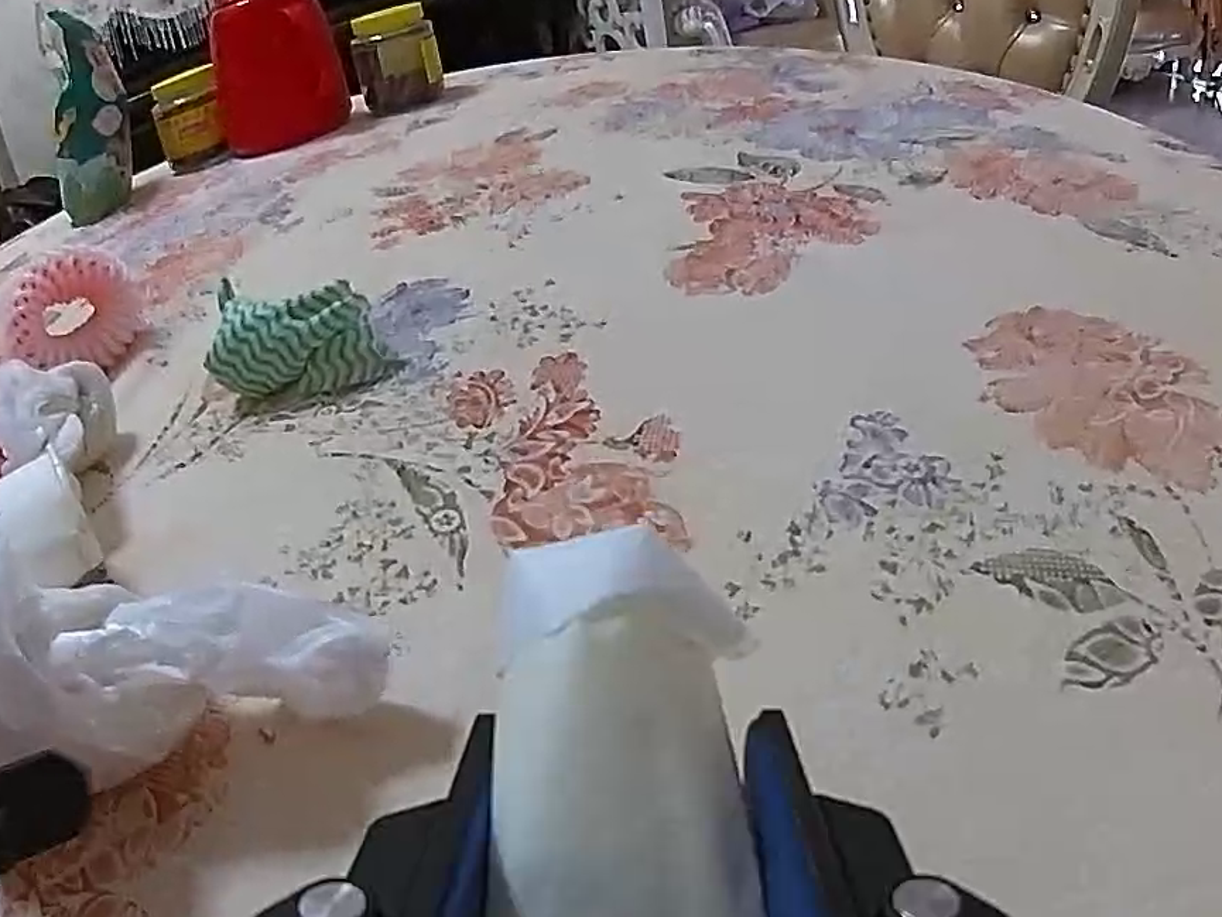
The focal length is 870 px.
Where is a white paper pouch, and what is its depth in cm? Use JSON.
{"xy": [622, 902], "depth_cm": 9.1}
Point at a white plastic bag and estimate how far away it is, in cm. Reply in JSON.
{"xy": [2, 666], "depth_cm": 14.7}
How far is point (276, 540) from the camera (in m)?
0.262
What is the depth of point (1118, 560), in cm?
20.4
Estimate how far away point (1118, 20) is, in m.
0.840
